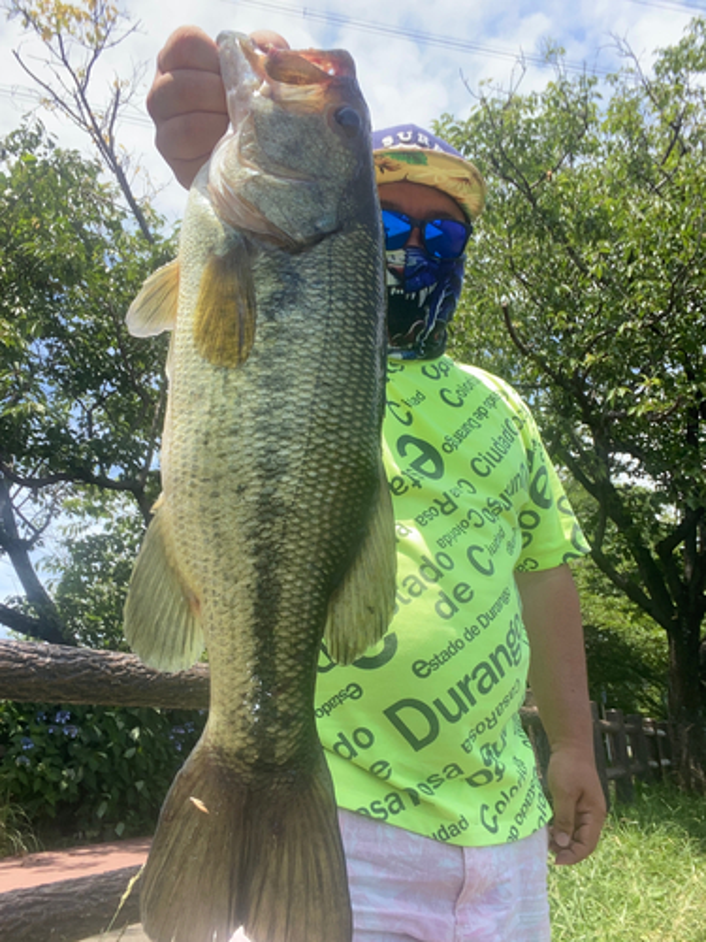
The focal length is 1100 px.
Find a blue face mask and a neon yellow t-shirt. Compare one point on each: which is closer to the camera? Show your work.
Blue face mask: pixel (420, 302), depth: about 178.0 cm
Neon yellow t-shirt: pixel (452, 617), depth: about 149.5 cm
Compare the depths: 149.5 < 178.0
Closer: neon yellow t-shirt
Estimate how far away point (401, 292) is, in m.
1.776
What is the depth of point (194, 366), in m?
1.335
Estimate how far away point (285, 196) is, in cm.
142.9
